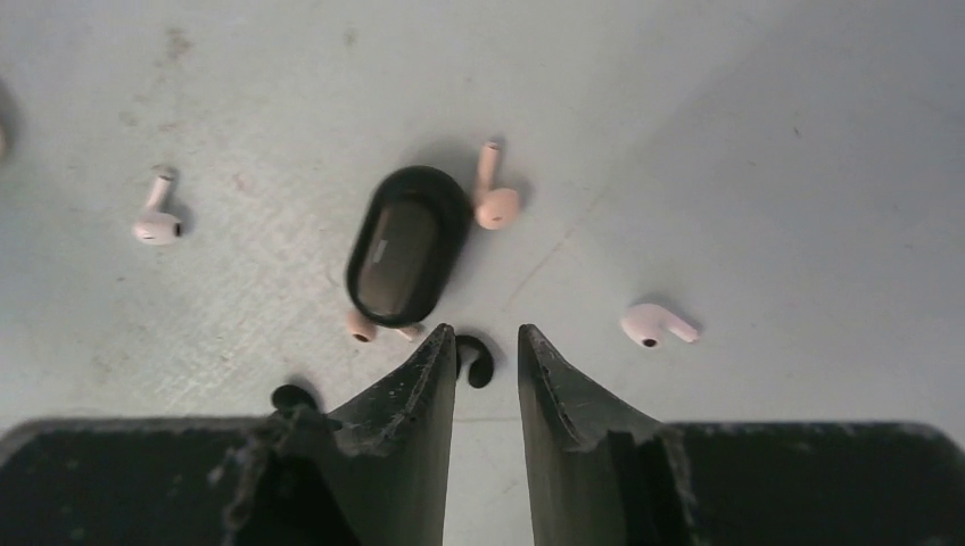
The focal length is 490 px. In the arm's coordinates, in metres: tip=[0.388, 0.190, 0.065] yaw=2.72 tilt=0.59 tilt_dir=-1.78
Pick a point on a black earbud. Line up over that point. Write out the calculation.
Black earbud: at (480, 364)
Going straight down, the gripper lands at: (505, 275)
Error right in the image: about -0.009 m
Error up in the image: about -0.038 m
Image right, in the arm's axes = (cos(yaw), sin(yaw)) = (cos(2.72), sin(2.72)) = (-0.912, 0.409)
Image up, in the arm's axes = (-sin(yaw), cos(yaw)) = (-0.409, -0.912)
Move = error right * image right + error up * image up = -0.009 * (-0.912, 0.409) + (-0.038) * (-0.409, -0.912) = (0.024, 0.031) m
Goal = tip + move = (0.388, 0.190) + (0.024, 0.031) = (0.412, 0.221) m
Distance to move = sqrt(0.024^2 + 0.031^2) = 0.039 m
Lined up before the move (within 0.02 m)? 0.039 >= 0.02, so no
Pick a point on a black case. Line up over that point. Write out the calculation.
Black case: at (413, 232)
Going straight down, the gripper lands at: (505, 275)
Error right in the image: about -0.030 m
Error up in the image: about 0.023 m
Image right, in the arm's axes = (cos(yaw), sin(yaw)) = (cos(2.72), sin(2.72)) = (-0.912, 0.409)
Image up, in the arm's axes = (-sin(yaw), cos(yaw)) = (-0.409, -0.912)
Move = error right * image right + error up * image up = -0.030 * (-0.912, 0.409) + 0.023 * (-0.409, -0.912) = (0.018, -0.033) m
Goal = tip + move = (0.388, 0.190) + (0.018, -0.033) = (0.406, 0.157) m
Distance to move = sqrt(0.018^2 + (-0.033)^2) = 0.038 m
Lined up before the move (within 0.02 m)? 0.038 >= 0.02, so no
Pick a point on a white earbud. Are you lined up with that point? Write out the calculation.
White earbud: at (644, 321)
Going straight down, the gripper lands at: (505, 275)
Error right in the image: about 0.056 m
Error up in the image: about -0.015 m
Image right, in the arm's axes = (cos(yaw), sin(yaw)) = (cos(2.72), sin(2.72)) = (-0.912, 0.409)
Image up, in the arm's axes = (-sin(yaw), cos(yaw)) = (-0.409, -0.912)
Move = error right * image right + error up * image up = 0.056 * (-0.912, 0.409) + (-0.015) * (-0.409, -0.912) = (-0.045, 0.037) m
Goal = tip + move = (0.388, 0.190) + (-0.045, 0.037) = (0.343, 0.227) m
Distance to move = sqrt((-0.045)^2 + 0.037^2) = 0.058 m
Lined up (within 0.02 m)? 0.058 >= 0.02, so no
